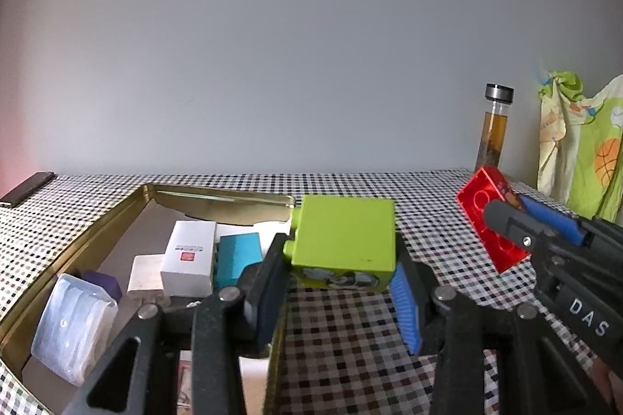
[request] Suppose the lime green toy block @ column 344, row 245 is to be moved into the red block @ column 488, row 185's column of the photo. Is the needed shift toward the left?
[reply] No
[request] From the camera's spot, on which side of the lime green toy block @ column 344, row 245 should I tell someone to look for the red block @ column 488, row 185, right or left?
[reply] Right
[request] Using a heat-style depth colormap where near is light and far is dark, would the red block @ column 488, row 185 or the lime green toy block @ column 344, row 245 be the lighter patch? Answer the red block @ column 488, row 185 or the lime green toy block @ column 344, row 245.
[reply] The lime green toy block
